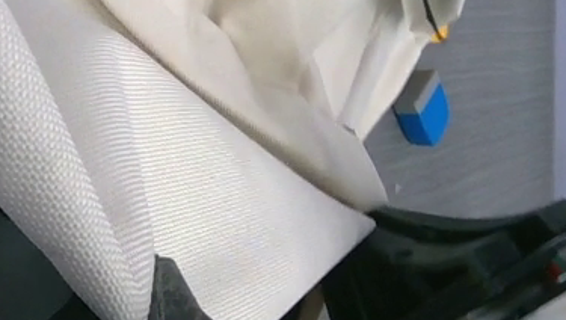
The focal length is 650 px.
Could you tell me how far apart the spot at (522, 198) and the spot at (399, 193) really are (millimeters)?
Approximately 270 millimetres.

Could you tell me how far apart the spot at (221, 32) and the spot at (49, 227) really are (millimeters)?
Approximately 181 millimetres.

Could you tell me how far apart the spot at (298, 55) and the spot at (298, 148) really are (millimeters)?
Approximately 39 millimetres.

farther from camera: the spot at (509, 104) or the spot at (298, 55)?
The spot at (509, 104).

